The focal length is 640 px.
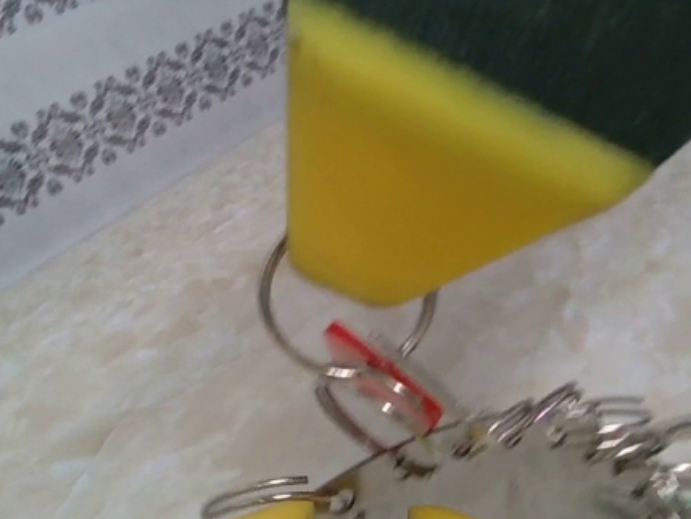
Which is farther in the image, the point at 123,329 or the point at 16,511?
the point at 123,329

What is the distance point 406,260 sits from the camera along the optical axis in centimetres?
7.2

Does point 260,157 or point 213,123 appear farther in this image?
point 213,123

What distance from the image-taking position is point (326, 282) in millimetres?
81

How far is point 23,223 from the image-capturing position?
573mm

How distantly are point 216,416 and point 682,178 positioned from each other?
315 millimetres

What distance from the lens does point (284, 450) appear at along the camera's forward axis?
0.294 metres

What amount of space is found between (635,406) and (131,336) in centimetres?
30.6

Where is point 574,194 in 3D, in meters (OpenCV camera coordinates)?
(0.021, -0.006, 0.057)

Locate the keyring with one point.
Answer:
(561, 468)

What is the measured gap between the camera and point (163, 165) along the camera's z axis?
0.658 metres

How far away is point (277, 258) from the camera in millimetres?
409

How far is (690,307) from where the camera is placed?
0.300m

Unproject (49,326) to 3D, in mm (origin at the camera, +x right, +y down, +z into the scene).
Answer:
(-214, 49, 457)

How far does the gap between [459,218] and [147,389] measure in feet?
1.097

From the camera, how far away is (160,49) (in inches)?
25.04

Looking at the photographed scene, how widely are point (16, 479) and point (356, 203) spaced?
1.112 ft

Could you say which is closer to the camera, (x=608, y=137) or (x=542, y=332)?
(x=608, y=137)
